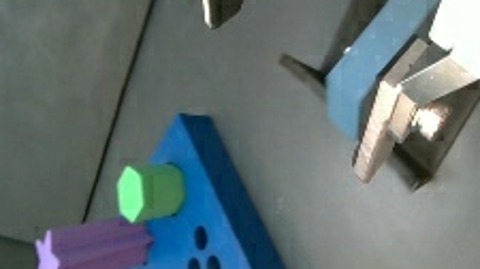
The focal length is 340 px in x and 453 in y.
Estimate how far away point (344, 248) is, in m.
0.305
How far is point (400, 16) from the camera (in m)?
0.220
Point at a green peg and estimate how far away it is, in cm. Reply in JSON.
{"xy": [146, 191], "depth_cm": 31.0}
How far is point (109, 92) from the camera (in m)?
0.477
